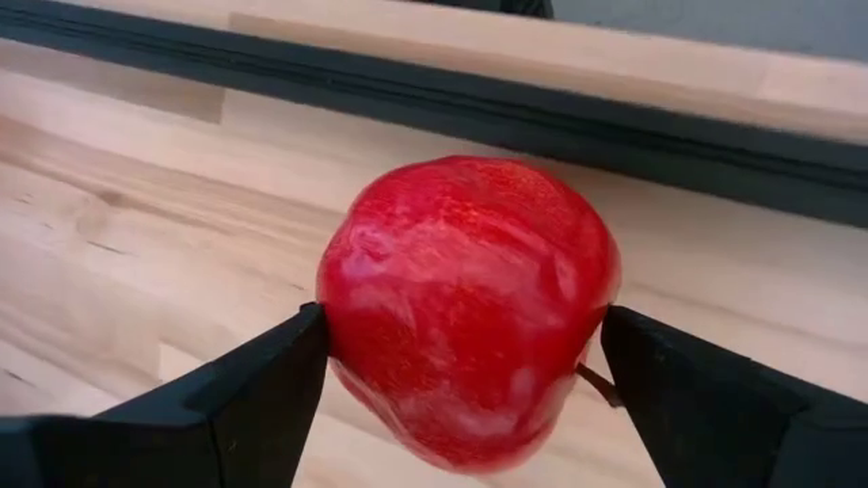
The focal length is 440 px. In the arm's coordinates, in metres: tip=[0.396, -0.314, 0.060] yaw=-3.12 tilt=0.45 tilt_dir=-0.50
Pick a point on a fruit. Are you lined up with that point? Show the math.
Fruit: pixel (468, 278)
Going straight down, the gripper lands at: (472, 322)
Offset right in the image ≈ 0.005 m
Offset up in the image ≈ 0.015 m
Image right, in the arm's axes = (cos(yaw), sin(yaw)) = (cos(-3.12), sin(-3.12)) = (-1.000, -0.022)
Image up, in the arm's axes = (-sin(yaw), cos(yaw)) = (0.022, -1.000)
Move = offset right × image right + offset up × image up = 0.005 × (-1.000, -0.022) + 0.015 × (0.022, -1.000) = (-0.005, -0.015) m
New position = tip + move = (0.396, -0.314) + (-0.005, -0.015) = (0.391, -0.329) m
Distance to move = √((-0.005)² + (-0.015)²) = 0.016 m
Lined up (within 0.02 m)? 0.016 < 0.02, so yes
